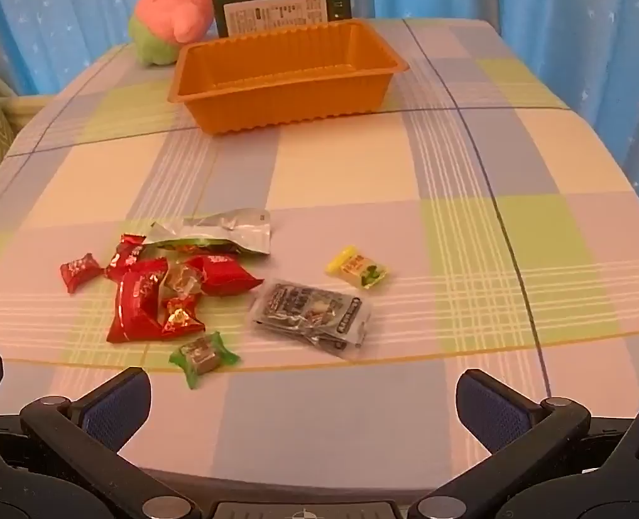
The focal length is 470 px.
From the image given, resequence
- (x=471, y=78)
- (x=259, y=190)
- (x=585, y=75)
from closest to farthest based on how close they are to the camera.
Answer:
(x=259, y=190) → (x=471, y=78) → (x=585, y=75)

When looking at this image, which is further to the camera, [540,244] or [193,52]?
[193,52]

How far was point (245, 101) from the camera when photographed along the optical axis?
0.51m

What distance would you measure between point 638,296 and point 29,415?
417mm

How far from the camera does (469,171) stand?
0.47 m

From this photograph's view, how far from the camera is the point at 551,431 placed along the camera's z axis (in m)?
0.08

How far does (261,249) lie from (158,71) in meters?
0.51

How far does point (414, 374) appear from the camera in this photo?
1.024 feet

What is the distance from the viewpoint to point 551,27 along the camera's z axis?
2.803ft

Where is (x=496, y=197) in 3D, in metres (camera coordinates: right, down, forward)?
(0.173, -0.060, 0.436)

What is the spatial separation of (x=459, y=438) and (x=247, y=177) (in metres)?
0.34

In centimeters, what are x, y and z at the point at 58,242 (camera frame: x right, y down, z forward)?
(-27.6, -1.8, 44.3)

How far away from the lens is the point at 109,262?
41.5 centimetres

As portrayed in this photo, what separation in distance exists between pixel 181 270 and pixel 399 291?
0.17 m

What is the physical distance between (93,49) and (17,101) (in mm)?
324

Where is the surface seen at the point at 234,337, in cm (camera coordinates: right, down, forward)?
(-6.4, 5.8, 34.7)

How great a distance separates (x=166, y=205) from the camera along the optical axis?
18.51 inches

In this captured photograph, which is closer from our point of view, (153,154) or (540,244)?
(540,244)

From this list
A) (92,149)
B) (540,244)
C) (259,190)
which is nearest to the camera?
(540,244)

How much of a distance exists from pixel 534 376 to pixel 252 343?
20.6 cm

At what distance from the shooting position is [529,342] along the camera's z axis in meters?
0.32

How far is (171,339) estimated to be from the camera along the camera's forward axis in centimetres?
34.6

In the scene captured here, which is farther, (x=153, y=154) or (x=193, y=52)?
(x=193, y=52)
